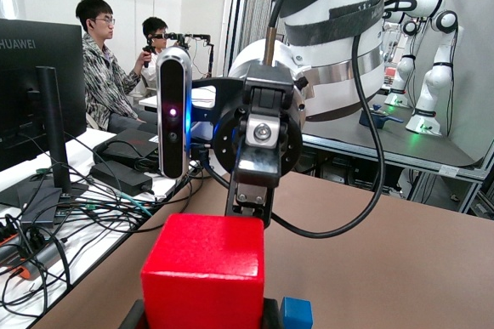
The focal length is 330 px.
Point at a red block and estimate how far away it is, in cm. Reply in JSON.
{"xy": [202, 271], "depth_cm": 12.6}
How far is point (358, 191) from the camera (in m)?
1.182
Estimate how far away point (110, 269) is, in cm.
66.6
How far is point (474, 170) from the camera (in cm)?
164.2
